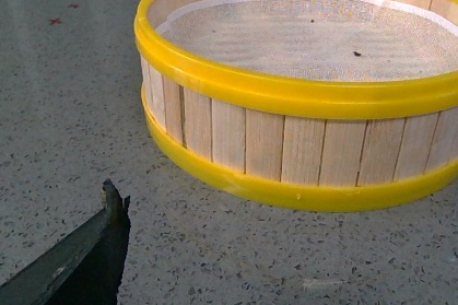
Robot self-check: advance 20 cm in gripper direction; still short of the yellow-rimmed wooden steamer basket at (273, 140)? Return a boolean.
false
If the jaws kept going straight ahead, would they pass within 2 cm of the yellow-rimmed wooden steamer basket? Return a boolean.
false
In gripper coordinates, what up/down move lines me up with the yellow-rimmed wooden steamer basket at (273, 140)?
down: 3.3 cm
